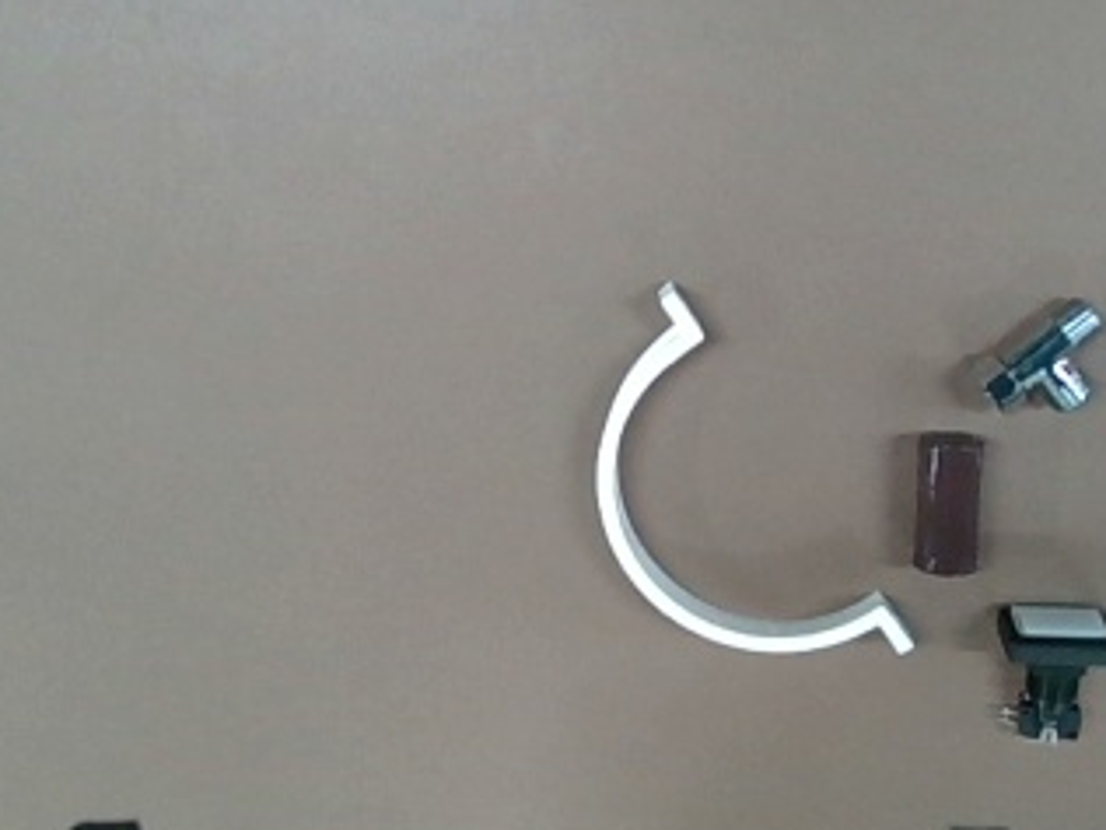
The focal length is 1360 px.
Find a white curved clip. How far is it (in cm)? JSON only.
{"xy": [873, 614], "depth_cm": 61.9}
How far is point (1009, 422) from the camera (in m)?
0.619
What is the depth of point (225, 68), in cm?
61.4
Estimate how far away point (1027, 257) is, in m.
0.605
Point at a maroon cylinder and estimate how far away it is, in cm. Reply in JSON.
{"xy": [950, 457], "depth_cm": 60.0}
